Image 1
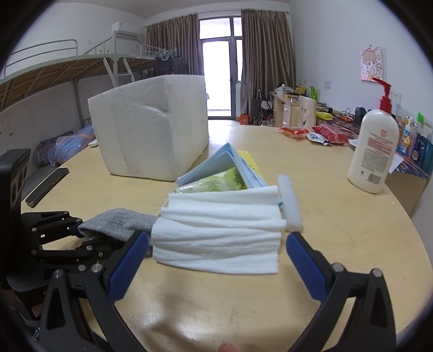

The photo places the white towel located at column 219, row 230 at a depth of 5.4 in.
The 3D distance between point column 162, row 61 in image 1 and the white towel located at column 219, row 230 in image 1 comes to 123.3 in.
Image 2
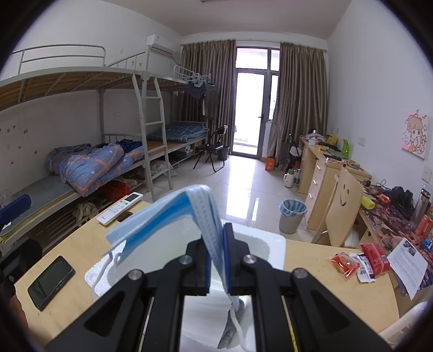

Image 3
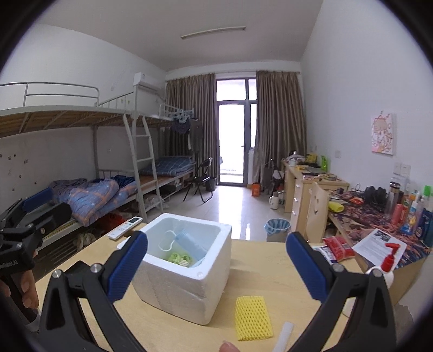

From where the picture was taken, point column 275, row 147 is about 131.3 in away.
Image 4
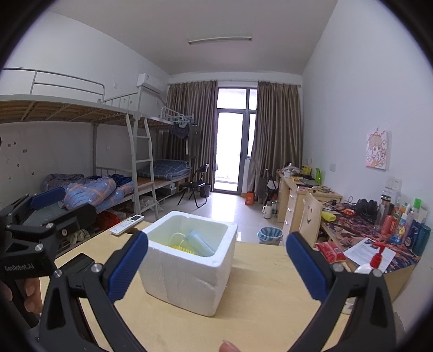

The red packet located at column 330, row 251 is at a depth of 17.9 in.
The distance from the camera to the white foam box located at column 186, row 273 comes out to 9.8 in.
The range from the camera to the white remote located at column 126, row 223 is 23.7 in.
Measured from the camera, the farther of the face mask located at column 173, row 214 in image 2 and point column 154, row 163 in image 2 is point column 154, row 163 in image 2.
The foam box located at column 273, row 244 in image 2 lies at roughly 7.3 in from the camera.
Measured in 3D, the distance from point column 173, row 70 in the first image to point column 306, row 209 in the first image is 138.2 in.
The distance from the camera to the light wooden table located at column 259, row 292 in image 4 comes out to 13.6 in.
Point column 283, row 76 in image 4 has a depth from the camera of 121.6 in.
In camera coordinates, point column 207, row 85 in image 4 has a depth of 138.1 in.
